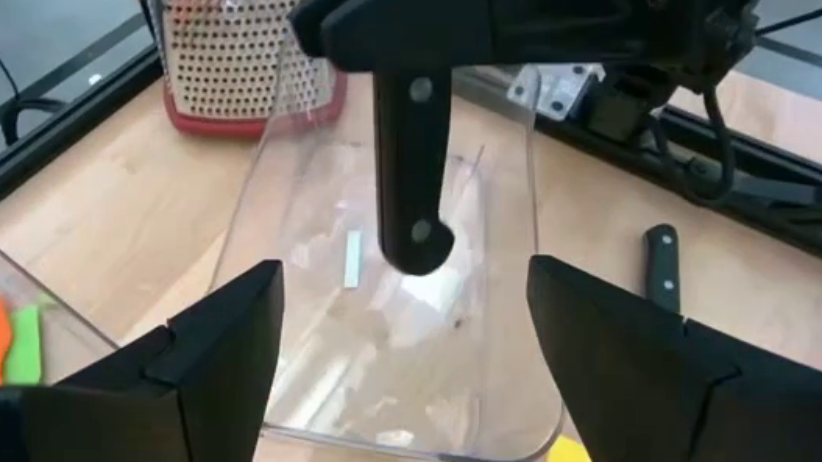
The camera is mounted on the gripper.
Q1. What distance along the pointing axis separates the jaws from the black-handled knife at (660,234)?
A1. Estimated 22.8 centimeters.

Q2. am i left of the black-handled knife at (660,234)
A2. yes

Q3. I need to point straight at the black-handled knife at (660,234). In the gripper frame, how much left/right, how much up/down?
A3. It's 20.6 centimeters to the right and 9.9 centimeters down in the gripper's frame.

